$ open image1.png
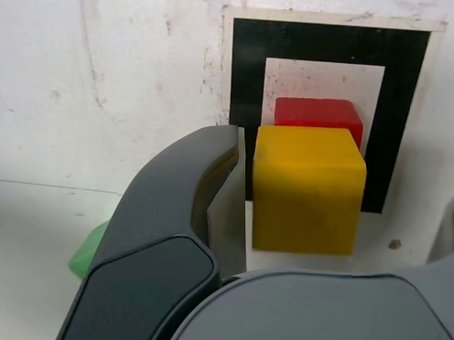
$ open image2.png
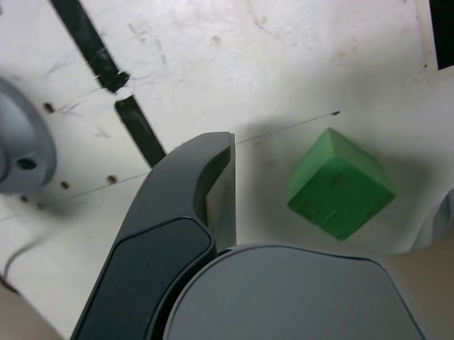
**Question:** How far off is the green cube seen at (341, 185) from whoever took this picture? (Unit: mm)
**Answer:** Looks like 131 millimetres.

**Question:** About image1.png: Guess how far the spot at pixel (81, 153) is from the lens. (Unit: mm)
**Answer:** 225 millimetres.

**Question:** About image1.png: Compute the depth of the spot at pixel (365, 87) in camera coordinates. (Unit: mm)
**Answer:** The camera is 184 millimetres from the spot at pixel (365, 87).

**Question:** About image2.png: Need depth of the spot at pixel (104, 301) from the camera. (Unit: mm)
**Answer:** Looks like 59 millimetres.

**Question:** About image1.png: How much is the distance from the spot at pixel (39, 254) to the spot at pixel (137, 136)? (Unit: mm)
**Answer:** approx 134 millimetres

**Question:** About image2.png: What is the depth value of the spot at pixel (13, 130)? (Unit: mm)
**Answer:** Roughly 210 millimetres from the viewpoint.

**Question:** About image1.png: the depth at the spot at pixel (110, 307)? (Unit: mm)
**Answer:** About 64 millimetres.

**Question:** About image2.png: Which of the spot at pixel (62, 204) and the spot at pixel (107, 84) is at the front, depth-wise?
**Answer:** the spot at pixel (107, 84)

